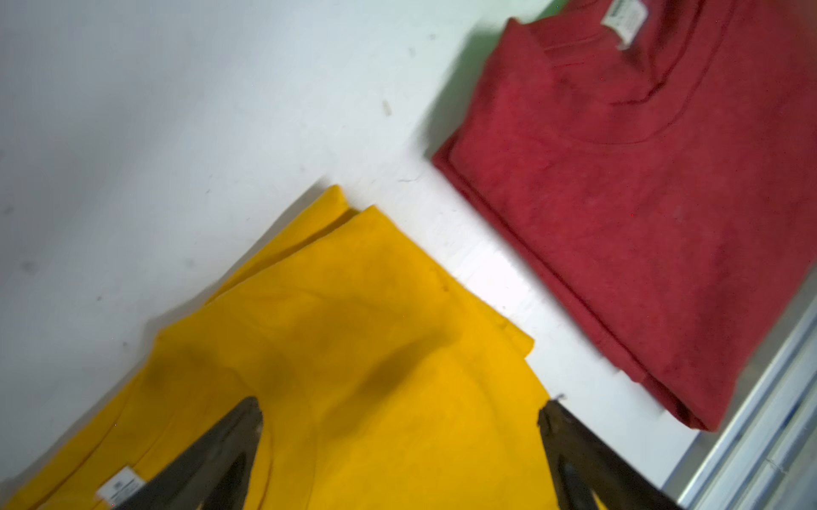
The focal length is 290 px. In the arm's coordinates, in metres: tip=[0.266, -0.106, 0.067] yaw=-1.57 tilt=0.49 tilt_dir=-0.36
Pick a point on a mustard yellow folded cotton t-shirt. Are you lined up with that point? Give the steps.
Mustard yellow folded cotton t-shirt: at (354, 345)
Spot straight below the gripper: (388, 360)
Error right in the image ≈ -0.016 m
Error up in the image ≈ 0.008 m
Image right, in the arm's axes = (cos(yaw), sin(yaw)) = (cos(-1.57), sin(-1.57)) = (0.001, -1.000)
Image up, in the arm's axes = (-sin(yaw), cos(yaw)) = (1.000, 0.001)
Move = error right · image right + error up · image up = -0.016 · (0.001, -1.000) + 0.008 · (1.000, 0.001) = (0.008, 0.016) m
New position = tip + move = (0.266, -0.106) + (0.008, 0.016) = (0.274, -0.090) m
Length of the move = √(0.008² + 0.016²) = 0.018 m
Lined up (within 0.02 m)? 0.018 < 0.02, so yes
